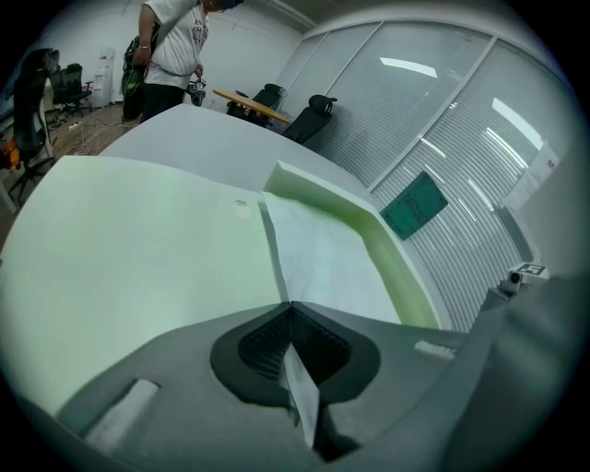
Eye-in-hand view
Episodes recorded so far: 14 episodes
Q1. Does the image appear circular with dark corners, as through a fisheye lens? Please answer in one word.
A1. Yes

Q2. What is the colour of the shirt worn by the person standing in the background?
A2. The person's shirt is white.

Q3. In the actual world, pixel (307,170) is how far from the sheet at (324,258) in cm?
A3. Roughly 32.5 cm

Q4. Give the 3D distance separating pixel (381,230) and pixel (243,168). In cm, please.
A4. Roughly 26.2 cm

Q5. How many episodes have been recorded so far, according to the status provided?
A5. 14 episodes

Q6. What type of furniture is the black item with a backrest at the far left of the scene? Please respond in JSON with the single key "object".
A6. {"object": "office chair"}

